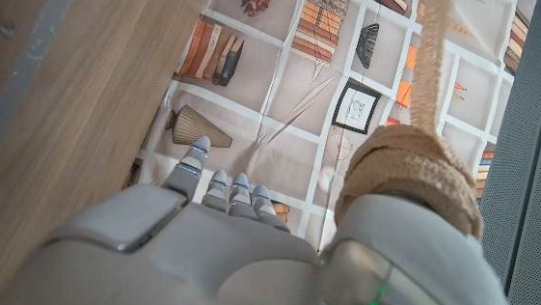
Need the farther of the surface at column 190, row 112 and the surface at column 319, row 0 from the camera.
the surface at column 319, row 0
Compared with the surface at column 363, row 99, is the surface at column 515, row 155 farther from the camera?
yep
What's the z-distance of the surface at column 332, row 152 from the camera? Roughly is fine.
51 centimeters
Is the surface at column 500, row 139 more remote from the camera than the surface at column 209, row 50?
yep
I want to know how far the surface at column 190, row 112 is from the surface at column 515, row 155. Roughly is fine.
159 centimeters
